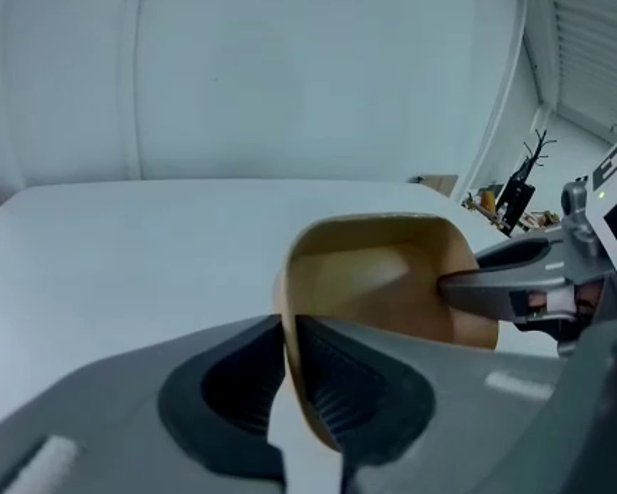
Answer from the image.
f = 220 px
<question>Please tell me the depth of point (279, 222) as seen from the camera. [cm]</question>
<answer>35.5 centimetres</answer>
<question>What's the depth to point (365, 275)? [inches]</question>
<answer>6.2 inches</answer>
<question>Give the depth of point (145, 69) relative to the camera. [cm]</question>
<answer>24.5 centimetres</answer>
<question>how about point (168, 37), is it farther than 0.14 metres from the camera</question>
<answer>yes</answer>
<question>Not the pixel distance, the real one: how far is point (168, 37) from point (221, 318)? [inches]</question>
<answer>18.6 inches</answer>
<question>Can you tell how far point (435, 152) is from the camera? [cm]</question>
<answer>88.6 centimetres</answer>
